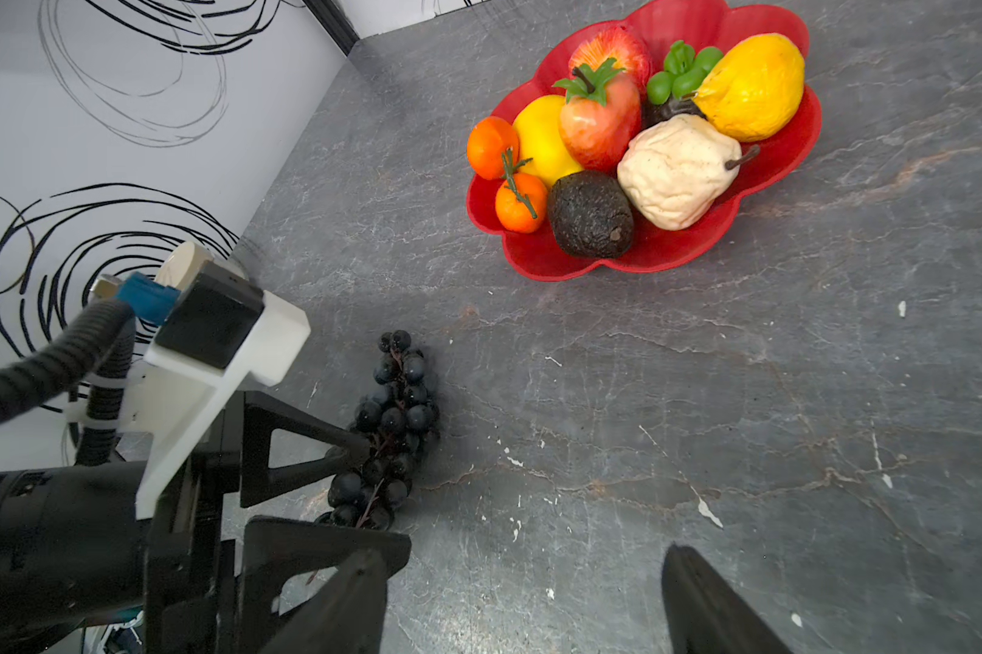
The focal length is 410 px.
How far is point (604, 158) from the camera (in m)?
0.289
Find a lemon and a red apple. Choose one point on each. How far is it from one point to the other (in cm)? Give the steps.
Lemon: at (748, 98), depth ~ 23.7 cm
Red apple: at (618, 44), depth ~ 30.2 cm
Offset in the image plane ~ 9.4 cm
Depth offset = 30.2 - 23.7 = 6.5 cm
Straight-line distance = sqrt(offset in the image plane**2 + depth offset**2) = sqrt(9.4**2 + 6.5**2) = 11.4 cm
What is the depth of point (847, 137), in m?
0.276
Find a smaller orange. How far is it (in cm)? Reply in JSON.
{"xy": [492, 135], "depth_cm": 31.9}
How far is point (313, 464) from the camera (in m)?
0.265
